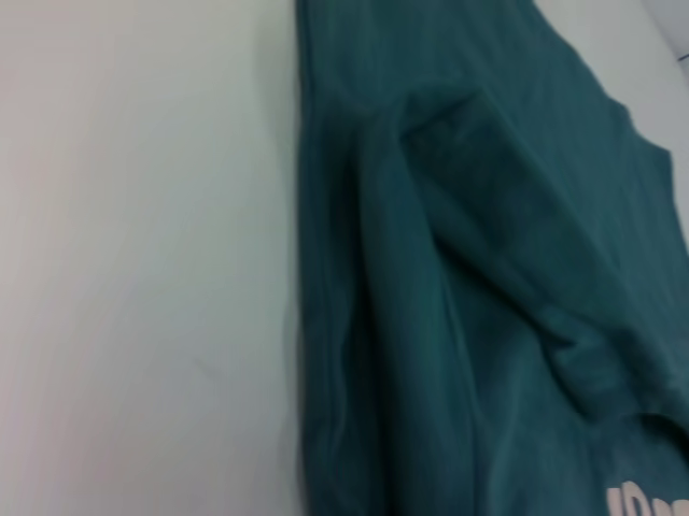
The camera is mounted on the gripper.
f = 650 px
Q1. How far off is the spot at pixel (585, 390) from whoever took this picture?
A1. 31.4 centimetres

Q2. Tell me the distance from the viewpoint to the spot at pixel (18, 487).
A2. 12.8 centimetres

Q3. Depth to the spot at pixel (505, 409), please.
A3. 26.1 centimetres

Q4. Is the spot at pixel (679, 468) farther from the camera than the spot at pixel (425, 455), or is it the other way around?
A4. The spot at pixel (679, 468)

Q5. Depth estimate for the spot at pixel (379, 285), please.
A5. 21.9 centimetres

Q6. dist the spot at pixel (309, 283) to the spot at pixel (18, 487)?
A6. 10.5 centimetres

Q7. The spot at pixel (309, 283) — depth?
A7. 21.0 centimetres

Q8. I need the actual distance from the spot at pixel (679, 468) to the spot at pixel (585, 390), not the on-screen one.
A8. 14.0 centimetres

